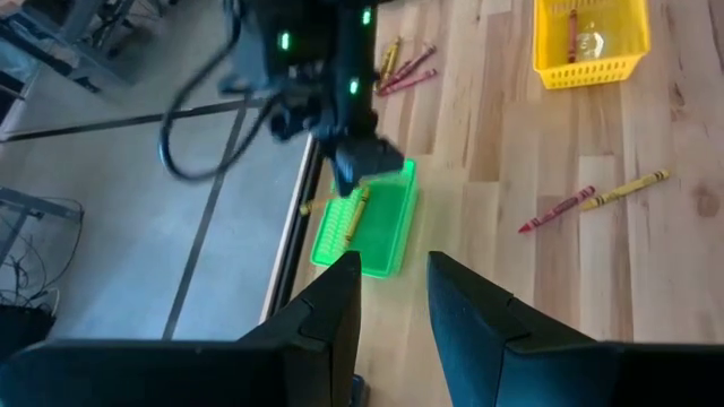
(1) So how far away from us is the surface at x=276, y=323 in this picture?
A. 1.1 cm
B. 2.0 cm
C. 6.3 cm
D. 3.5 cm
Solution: C.
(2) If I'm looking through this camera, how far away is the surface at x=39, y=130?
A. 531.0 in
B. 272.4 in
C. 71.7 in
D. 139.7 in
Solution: D.
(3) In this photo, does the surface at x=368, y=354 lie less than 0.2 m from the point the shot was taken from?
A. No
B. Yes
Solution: A.
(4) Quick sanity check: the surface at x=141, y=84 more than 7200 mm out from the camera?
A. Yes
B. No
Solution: B.
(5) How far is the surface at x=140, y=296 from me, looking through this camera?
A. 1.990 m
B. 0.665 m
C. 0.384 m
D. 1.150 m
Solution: A.
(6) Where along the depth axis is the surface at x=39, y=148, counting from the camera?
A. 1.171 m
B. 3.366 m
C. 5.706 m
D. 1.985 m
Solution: B.
